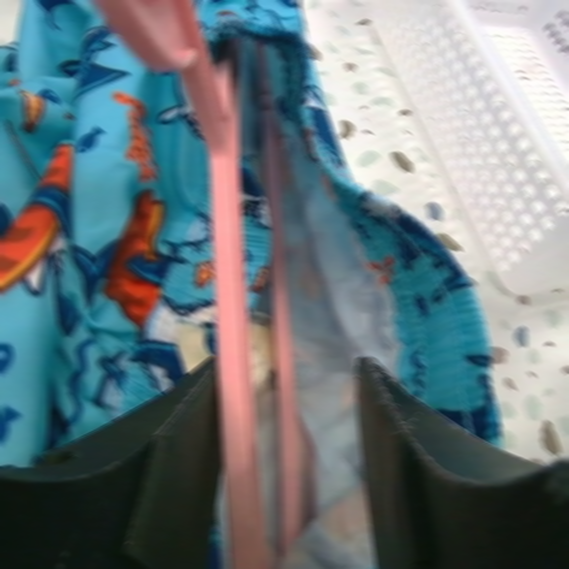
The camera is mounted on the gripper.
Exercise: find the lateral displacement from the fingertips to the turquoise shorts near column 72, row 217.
8.6 cm left.
